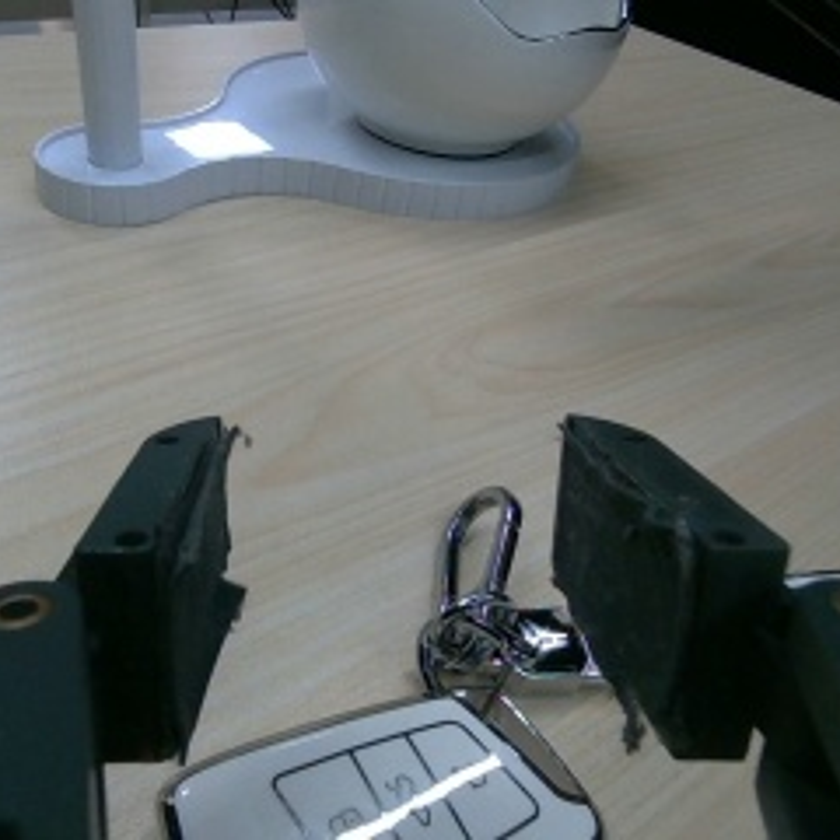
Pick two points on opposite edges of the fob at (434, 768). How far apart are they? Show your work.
Actual span ≈ 6.0 cm
Opposite edges: (194, 768), (565, 768)
Apparent span = 565 − 194 = 371 px
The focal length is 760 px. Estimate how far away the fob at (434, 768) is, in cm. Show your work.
Distance = focal length × actual span ÷ apparent span = 760 × 6.0 ÷ 371 = 12.3 cm
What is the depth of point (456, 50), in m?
0.264
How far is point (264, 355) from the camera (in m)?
0.224
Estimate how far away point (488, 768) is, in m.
0.120
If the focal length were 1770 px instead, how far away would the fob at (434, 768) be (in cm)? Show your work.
Distance = focal length × actual span ÷ apparent span = 1770 × 6.0 ÷ 371 = 28.6 cm
